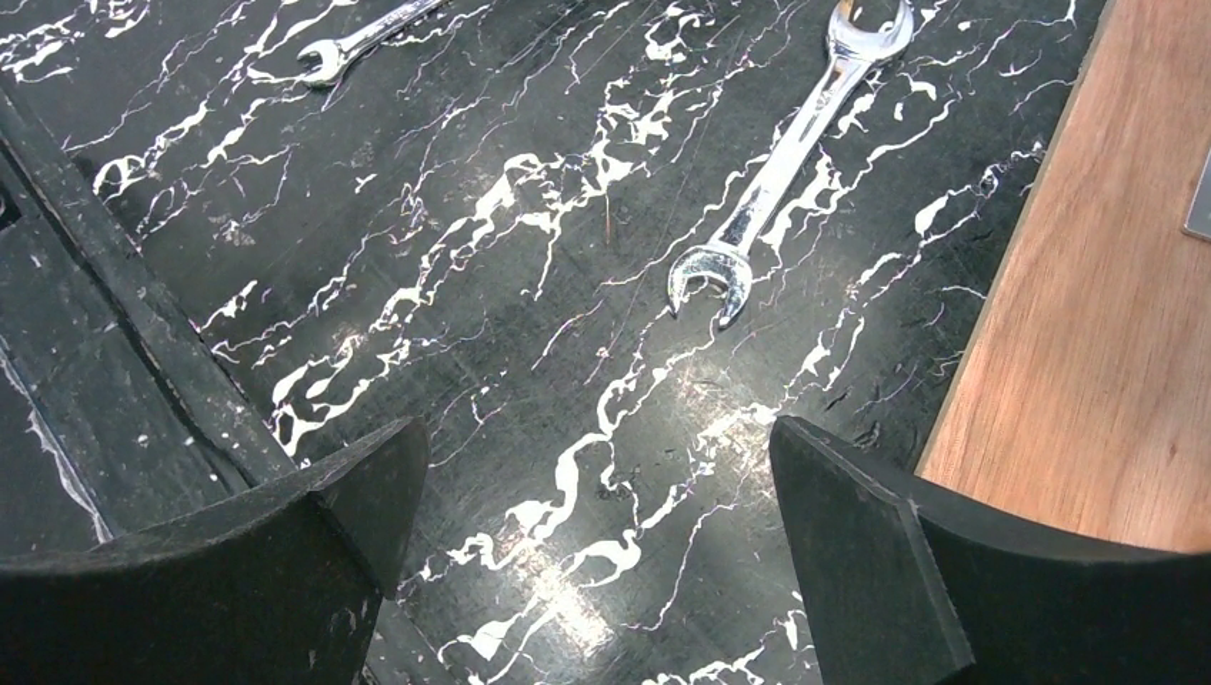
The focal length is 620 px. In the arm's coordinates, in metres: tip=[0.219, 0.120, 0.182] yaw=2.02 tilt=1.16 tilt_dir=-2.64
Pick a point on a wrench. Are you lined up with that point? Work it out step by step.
Wrench: pixel (713, 260)
Going straight down, the gripper lands at: (637, 482)
Error right in the image ≈ 0.044 m
Error up in the image ≈ 0.116 m
Image right, in the arm's axes = (cos(yaw), sin(yaw)) = (cos(2.02), sin(2.02)) = (-0.434, 0.901)
Image up, in the arm's axes = (-sin(yaw), cos(yaw)) = (-0.901, -0.434)
Move = error right · image right + error up · image up = 0.044 · (-0.434, 0.901) + 0.116 · (-0.901, -0.434) = (-0.124, -0.011) m
Goal = tip + move = (0.219, 0.120) + (-0.124, -0.011) = (0.095, 0.109) m
Distance to move = √((-0.124)² + (-0.011)²) = 0.124 m
Lined up (within 0.02 m)? 0.124 ≥ 0.02, so no
